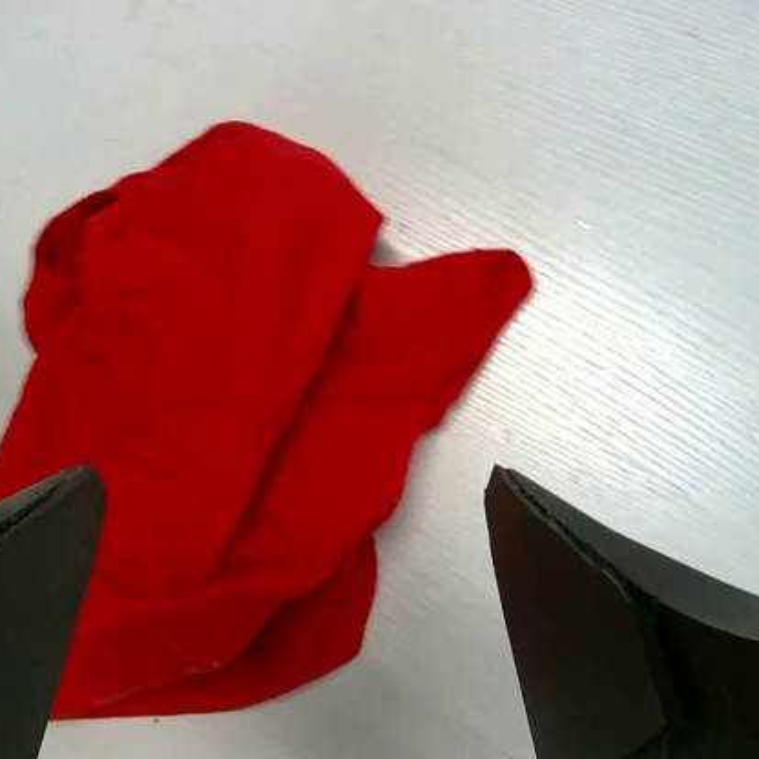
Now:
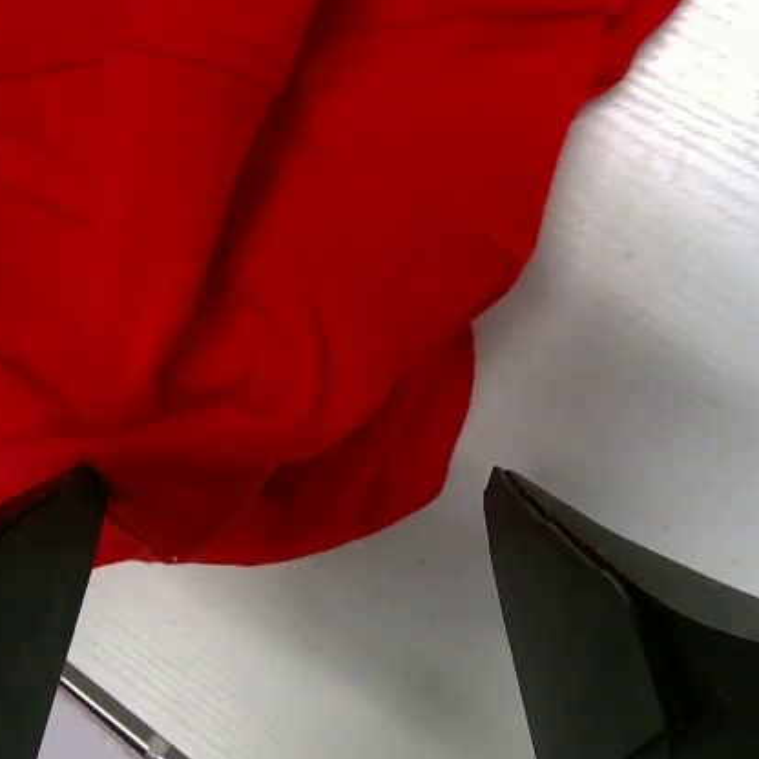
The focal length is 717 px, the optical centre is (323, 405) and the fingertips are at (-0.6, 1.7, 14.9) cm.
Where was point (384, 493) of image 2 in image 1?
[325, 648]
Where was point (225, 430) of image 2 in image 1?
[255, 581]
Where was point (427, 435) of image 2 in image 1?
[351, 608]
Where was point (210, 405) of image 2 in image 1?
[244, 571]
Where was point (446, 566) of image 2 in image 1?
[364, 712]
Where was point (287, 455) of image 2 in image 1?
[286, 593]
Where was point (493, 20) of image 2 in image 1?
[379, 398]
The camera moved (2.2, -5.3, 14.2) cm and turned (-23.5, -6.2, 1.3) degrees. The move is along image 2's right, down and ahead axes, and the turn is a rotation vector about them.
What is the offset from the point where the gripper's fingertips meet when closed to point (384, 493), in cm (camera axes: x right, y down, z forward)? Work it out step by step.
In image 1: (325, 648)
Lens distortion: small
Without the rotation = (325, 648) rotated by (23.5, 6.2, -1.3) degrees = (404, 344)
Disparity in y = 344 - 493 = -149 px
Pixels from centre = 344 - 405 = -61 px
Depth = (focal length * move down - pixels from centre * move ahead) / disparity = (717 * (-5.3) - (-61) * 14.2) / (-149) = (-3800.1 - (-866.2)) / (-149) = -2933.9 / (-149) = 19.7 cm
Right of the camera = (x - centre x) * depth / focal length = (384 - 323) * 19.7 / 717 = 1.7 cm
Down from the camera = (y - centre y) * depth / focal length = (493 - 405) * 19.7 / 717 = 2.4 cm
From the fingertips = (right, down, depth) - fingertips = (1.7, 2.4, 19.7) - (-0.6, 1.7, 14.9) = (2.3, 0.7, 4.8) cm
Between the fingers? no
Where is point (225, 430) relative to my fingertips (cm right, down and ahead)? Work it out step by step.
In image 1: (255, 581)
Lens distortion: small
Without the rotation = (255, 581) rotated by (23.5, 6.2, -1.3) degrees = (335, 283)
Disparity in y = 283 - 430 = -147 px
Pixels from centre = 283 - 405 = -122 px
Depth = (focal length * move down - pixels from centre * move ahead) / disparity = (717 * (-5.3) - (-122) * 14.2) / (-147) = (-3800.1 - (-1732.4)) / (-147) = -2067.7 / (-147) = 14.1 cm
Right of the camera = (x - centre x) * depth / focal length = (225 - 323) * 14.1 / 717 = -1.9 cm
Down from the camera = (y - centre y) * depth / focal length = (430 - 405) * 14.1 / 717 = 0.5 cm
From the fingertips = (right, down, depth) - fingertips = (-1.9, 0.5, 14.1) - (-0.6, 1.7, 14.9) = (-1.3, -1.2, -0.8) cm
Between the fingers? maybe
